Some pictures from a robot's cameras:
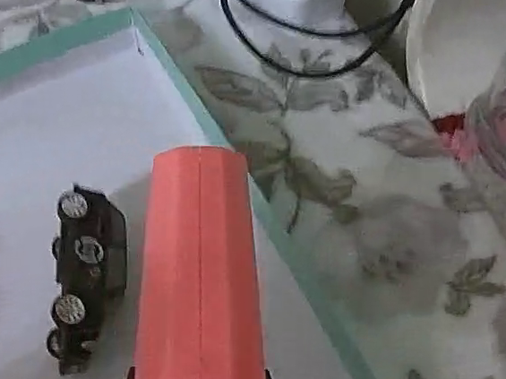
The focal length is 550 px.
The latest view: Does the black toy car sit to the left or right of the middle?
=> left
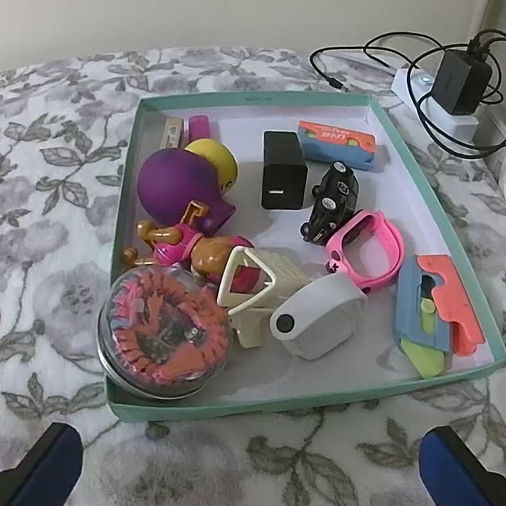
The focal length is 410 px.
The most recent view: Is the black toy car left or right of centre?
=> right
